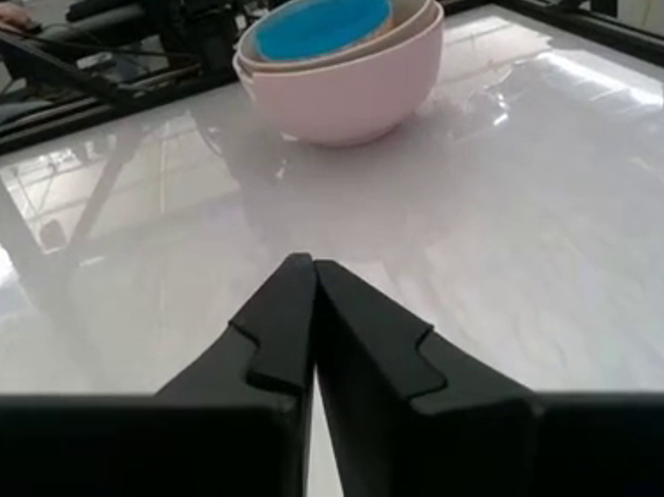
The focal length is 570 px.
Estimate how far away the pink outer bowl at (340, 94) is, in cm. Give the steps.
Physical size: about 14.9 cm
Edges: (258, 110), (439, 64)
Apparent size = sqrt((439 - 258)^2 + (110 - 64)^2) = 187 px
Depth = focal length * physical size / apparent size = 570 * 14.9 / 187 = 45.4 cm
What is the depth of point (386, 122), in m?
0.459
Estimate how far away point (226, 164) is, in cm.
52.4
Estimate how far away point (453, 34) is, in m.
0.653
